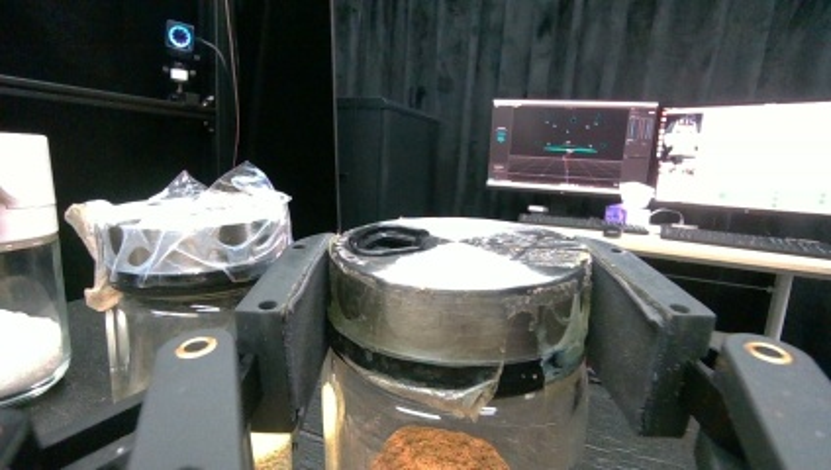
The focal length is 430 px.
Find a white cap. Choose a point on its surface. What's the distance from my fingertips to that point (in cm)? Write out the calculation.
Where the fingertips would meet: pixel (448, 259), depth ~ 11.2 cm
White cap: pixel (26, 190), depth ~ 19.0 cm
Forward = object depth - fingertip depth = 19.0 - 11.2 = 7.8 cm
Right of the fingertips ~ -18.3 cm
Down from the fingertips ~ -2.6 cm
Distance = sqrt(forward**2 + right**2 + down**2) = sqrt(7.8**2 + (-18.3)**2 + (-2.6)**2) = 20.1 cm
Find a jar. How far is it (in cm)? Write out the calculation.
Pixel: (36, 355)
Edges: (35, 136), (35, 396)
Size in the image = 396 - 136 = 260 px
Real size ~ 12.6 cm
Depth = focal length * real size / size in the image = 430 * 12.6 / 260 = 20.8 cm
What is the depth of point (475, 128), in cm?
202.6
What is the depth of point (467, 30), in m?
1.99
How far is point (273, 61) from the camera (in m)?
1.36
